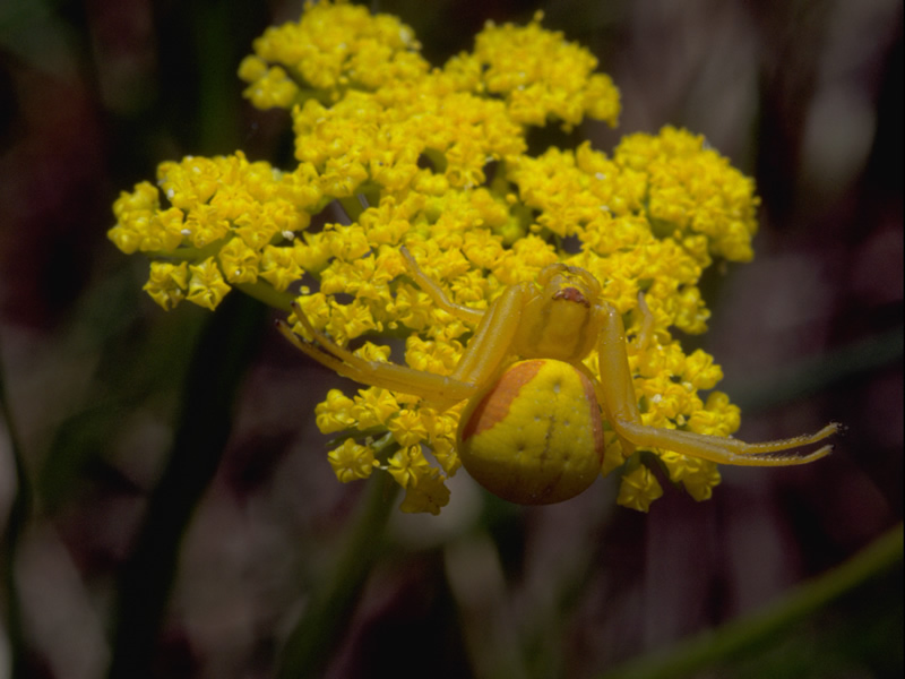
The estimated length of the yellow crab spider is 2.1 cm.
